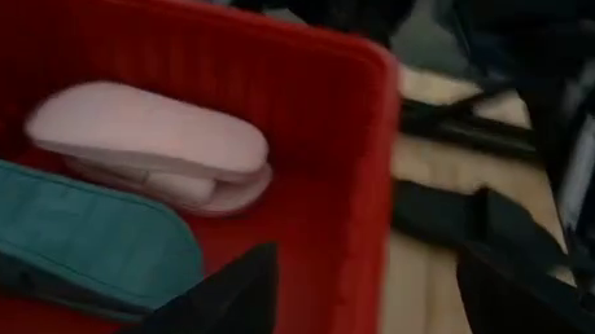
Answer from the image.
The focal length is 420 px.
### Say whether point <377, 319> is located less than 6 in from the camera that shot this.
No.

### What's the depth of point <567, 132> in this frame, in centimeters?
Approximately 60.6 cm.

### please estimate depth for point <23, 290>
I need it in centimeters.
Approximately 40.3 cm.

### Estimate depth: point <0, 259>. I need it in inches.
Approximately 14.6 in.

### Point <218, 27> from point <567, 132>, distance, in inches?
Approximately 20.6 in.

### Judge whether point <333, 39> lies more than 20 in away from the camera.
No.

